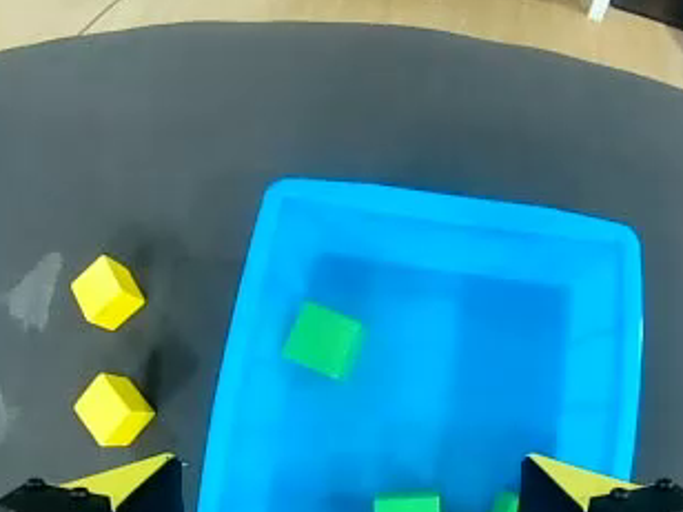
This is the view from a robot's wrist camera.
Shove the green cube at (324,338) toward the yellow cube at (109,293): does it go right or left in this picture?
Left.
Does nudging the green cube at (324,338) toward the left edge of the picture mean closing in on the yellow cube at (109,293) sideways?
Yes.
